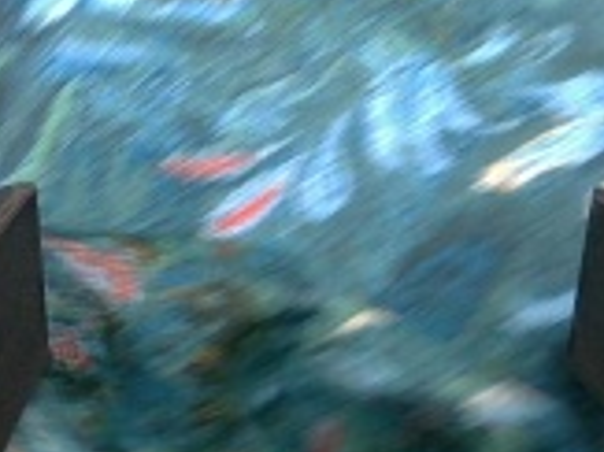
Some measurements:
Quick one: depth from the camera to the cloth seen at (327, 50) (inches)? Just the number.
6.2

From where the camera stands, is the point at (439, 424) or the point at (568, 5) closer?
point at (439, 424)

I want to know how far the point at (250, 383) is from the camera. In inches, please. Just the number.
4.9

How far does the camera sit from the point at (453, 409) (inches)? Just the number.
4.7

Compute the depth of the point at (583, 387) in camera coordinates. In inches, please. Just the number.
3.9

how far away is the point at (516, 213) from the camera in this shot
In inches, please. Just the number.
5.5

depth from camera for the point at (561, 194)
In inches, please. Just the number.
5.5

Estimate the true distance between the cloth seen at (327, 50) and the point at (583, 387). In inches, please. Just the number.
3.3

